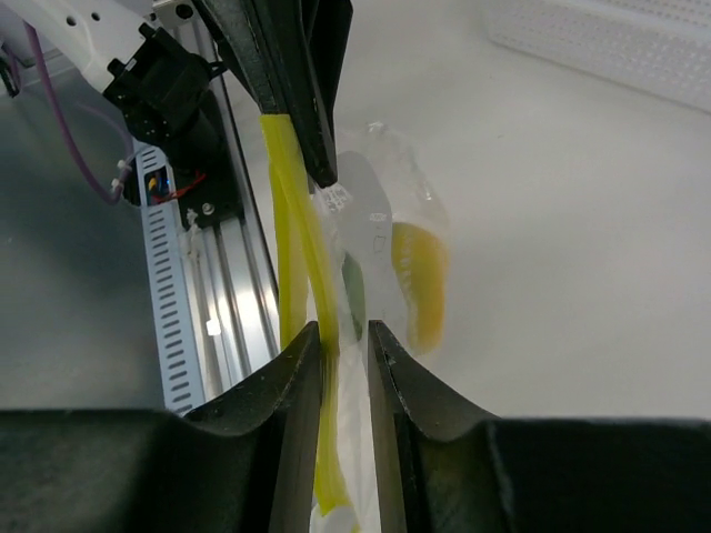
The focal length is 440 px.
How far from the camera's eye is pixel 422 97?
501 mm

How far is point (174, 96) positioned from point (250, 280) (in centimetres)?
18.9

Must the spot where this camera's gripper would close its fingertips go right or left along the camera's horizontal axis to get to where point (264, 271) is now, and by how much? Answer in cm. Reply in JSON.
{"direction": "left", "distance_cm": 8.9}

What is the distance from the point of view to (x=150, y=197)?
513 mm

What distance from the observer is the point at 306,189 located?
0.119 m

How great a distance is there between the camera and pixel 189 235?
47.8cm

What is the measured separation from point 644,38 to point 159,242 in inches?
20.33

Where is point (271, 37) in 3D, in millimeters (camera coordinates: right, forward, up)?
(-21, 111, 60)

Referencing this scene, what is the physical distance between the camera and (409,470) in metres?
0.054

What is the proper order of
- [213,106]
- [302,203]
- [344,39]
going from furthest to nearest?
1. [213,106]
2. [344,39]
3. [302,203]

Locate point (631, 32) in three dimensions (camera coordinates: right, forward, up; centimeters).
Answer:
(24.5, 38.1, 21.1)

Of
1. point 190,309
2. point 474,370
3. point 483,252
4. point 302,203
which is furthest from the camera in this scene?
point 190,309

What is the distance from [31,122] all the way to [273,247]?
43.9cm

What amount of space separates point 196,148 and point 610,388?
46.1 centimetres

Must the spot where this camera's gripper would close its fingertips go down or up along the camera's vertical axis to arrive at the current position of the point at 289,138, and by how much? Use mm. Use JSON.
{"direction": "up", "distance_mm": 55}

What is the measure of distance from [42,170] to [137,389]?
346 millimetres

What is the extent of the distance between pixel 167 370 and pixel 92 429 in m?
0.431

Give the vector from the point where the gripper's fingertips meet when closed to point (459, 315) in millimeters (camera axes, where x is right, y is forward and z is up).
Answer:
(98, 246, -21)

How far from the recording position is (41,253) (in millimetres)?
508

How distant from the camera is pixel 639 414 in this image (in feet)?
1.112

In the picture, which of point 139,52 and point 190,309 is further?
point 190,309

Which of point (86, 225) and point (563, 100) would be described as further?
point (86, 225)

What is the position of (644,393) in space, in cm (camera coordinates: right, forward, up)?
(23.1, 34.4, -9.9)

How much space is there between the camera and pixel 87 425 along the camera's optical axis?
0.109ft

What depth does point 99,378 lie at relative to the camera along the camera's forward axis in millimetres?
432

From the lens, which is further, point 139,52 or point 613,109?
point 613,109

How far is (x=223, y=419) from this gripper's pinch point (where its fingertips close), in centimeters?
8.1
